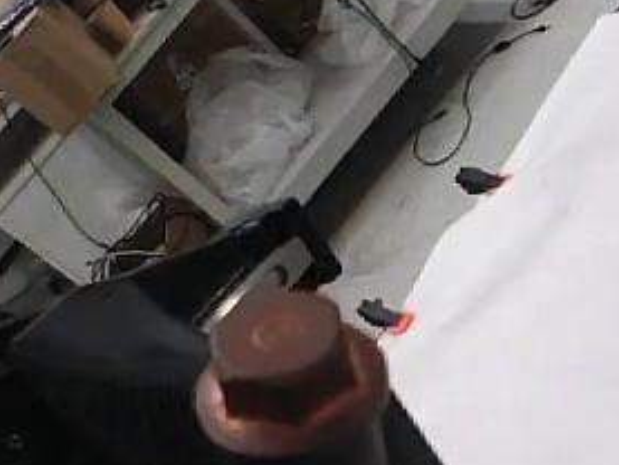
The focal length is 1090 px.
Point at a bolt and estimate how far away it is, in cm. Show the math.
Pixel: (280, 347)
Edge pixels: (218, 375), (346, 344)
Span in pixels = sqrt((346 - 218)^2 + (375 - 344)^2) = 132 px
Actual span ≈ 1.4 cm
Distance = focal length * actual span / span in pixels = 1090 * 1.4 / 132 = 11.6 cm
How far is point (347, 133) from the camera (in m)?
2.65
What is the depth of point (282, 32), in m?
3.15
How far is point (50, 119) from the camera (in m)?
2.37
